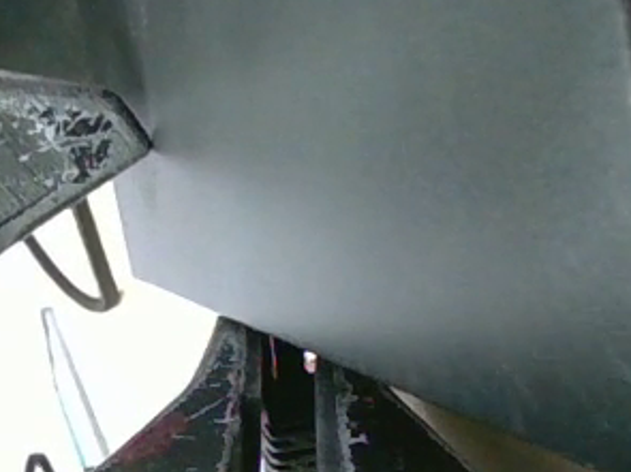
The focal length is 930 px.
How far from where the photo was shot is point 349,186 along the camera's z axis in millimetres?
84

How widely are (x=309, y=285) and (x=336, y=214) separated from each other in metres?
0.014

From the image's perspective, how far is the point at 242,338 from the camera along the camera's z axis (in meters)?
0.125

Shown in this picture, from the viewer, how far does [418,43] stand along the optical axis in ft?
0.221

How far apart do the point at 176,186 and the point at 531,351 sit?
8.7cm

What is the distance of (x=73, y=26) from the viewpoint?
0.201 m

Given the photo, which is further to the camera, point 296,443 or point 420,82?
point 296,443

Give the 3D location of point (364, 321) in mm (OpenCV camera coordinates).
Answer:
(5, 8, 88)

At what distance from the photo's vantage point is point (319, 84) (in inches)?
3.32

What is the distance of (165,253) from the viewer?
0.515 ft

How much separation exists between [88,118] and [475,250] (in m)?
0.092

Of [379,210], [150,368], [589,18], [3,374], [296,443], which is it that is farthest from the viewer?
[3,374]

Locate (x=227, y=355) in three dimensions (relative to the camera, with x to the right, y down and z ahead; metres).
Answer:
(-0.011, 0.015, 0.118)

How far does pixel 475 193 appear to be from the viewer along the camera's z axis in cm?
6.6

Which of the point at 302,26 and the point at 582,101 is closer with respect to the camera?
the point at 582,101

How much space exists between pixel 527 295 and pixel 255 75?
0.156ft

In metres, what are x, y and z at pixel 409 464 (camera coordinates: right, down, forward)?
(0.009, 0.021, 0.086)

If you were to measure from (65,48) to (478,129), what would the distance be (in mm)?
159

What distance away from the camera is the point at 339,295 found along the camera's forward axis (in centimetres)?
9.3

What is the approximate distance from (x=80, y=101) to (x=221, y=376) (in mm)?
55

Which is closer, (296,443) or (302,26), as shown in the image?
(302,26)

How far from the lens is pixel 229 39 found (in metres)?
0.105

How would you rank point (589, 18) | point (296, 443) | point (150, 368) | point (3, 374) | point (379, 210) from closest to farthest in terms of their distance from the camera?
point (589, 18) < point (379, 210) < point (296, 443) < point (150, 368) < point (3, 374)
